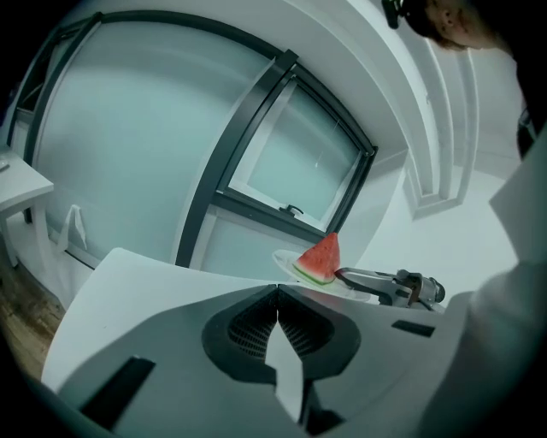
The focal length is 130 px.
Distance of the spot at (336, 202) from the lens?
It's 91.6 centimeters away.

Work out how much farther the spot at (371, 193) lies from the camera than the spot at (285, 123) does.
16.3 centimeters more distance.

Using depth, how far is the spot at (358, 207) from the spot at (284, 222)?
About 56.8 centimeters.

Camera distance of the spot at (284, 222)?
The spot at (284, 222) sits about 76.2 centimeters away.

